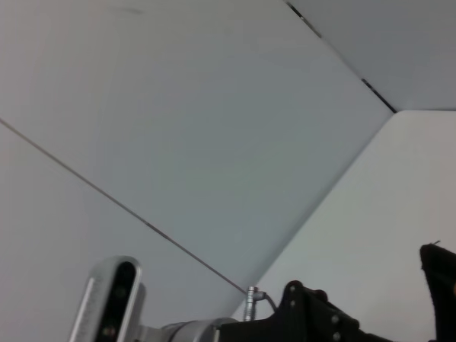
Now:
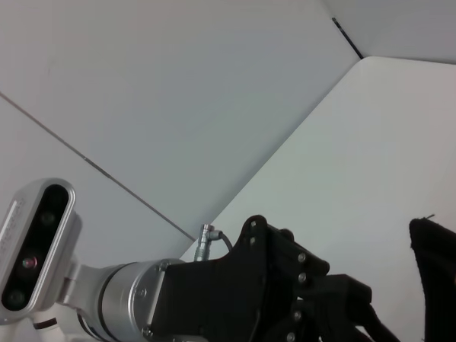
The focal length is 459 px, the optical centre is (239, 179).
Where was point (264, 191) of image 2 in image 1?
[310, 243]
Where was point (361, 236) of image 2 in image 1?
[405, 280]
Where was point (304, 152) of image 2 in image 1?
[346, 204]
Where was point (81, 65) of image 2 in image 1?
[140, 140]
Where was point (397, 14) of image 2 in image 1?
[420, 71]
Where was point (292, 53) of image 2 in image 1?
[327, 114]
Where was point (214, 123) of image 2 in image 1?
[258, 182]
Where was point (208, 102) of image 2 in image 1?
[252, 164]
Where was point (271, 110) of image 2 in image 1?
[311, 166]
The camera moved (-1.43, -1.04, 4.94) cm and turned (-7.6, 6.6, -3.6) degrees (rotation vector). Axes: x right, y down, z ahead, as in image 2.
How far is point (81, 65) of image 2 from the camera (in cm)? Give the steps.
In image 1: (140, 140)
Lens distortion: small
Corrected for the turn = (140, 140) rotated by (7.6, -6.6, 3.6) degrees = (85, 67)
Shift in x = 85 - 81 = 4 px, too small to triangulate
Estimated depth ~ 61.9 cm
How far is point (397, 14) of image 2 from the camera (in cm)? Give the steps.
In image 1: (420, 71)
Lens distortion: small
Corrected for the turn = (420, 71) rotated by (7.6, -6.6, 3.6) degrees = (375, 20)
Shift in x = 375 - 397 = -22 px
Pixels from centre = 375 - 239 = 136 px
Depth = (focal length * move right - pixels from centre * move ahead) / shift = (459 * (-1.43) - 136 * 4.94) / (-22) = (-656.37 - 671.84) / (-22) = -1328.21 / (-22) = 60.4 cm
